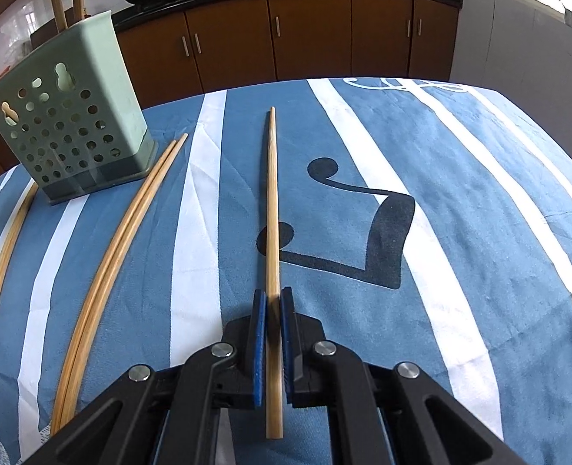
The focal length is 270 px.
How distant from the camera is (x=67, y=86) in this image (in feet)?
0.39

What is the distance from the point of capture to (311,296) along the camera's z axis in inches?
5.21

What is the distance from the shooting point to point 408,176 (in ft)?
0.61

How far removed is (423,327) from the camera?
11.6cm

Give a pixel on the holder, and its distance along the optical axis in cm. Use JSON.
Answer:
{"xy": [70, 121], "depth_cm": 14.2}

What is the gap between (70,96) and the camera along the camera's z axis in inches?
5.00

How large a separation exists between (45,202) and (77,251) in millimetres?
119

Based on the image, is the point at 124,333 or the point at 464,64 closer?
the point at 124,333

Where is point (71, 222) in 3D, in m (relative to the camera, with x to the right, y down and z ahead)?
(-0.184, -0.008, 0.177)

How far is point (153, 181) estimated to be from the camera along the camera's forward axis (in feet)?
0.62

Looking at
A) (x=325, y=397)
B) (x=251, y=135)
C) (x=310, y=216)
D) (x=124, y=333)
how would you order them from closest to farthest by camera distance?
1. (x=325, y=397)
2. (x=124, y=333)
3. (x=310, y=216)
4. (x=251, y=135)

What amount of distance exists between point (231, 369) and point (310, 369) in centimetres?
2.5

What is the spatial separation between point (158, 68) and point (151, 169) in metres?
1.19

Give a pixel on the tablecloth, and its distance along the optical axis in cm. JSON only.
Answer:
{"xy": [491, 217], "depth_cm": 15.5}

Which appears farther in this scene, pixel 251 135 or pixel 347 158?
pixel 251 135

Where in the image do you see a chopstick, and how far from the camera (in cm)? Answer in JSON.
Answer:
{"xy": [272, 225], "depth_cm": 15.6}

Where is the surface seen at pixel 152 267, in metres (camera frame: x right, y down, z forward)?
(-0.080, 0.022, 0.147)

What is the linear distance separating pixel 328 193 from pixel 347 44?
53.48 inches

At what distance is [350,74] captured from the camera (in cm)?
126.0

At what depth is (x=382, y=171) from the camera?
0.19 meters
